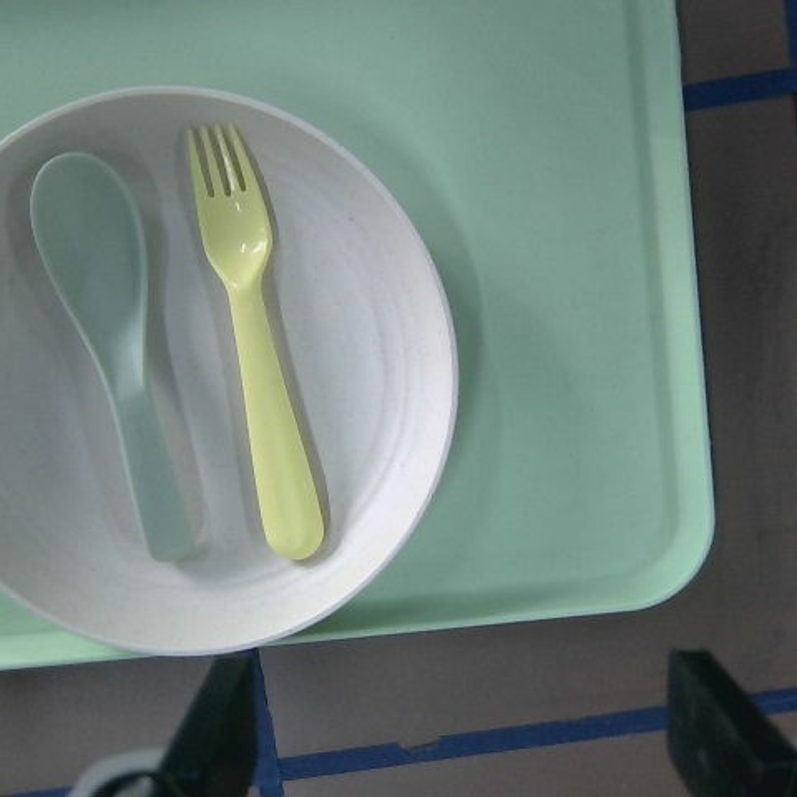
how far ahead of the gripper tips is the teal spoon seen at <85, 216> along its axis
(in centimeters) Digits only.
12.8
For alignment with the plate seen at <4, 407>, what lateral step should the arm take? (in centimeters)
left: 16.2
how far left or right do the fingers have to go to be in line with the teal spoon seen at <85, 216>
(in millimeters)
left: 127
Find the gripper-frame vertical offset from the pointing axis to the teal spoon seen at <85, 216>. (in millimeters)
up: 111
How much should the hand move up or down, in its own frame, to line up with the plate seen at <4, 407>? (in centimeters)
up: 4.2
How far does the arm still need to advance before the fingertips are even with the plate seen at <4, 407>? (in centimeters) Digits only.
13.2
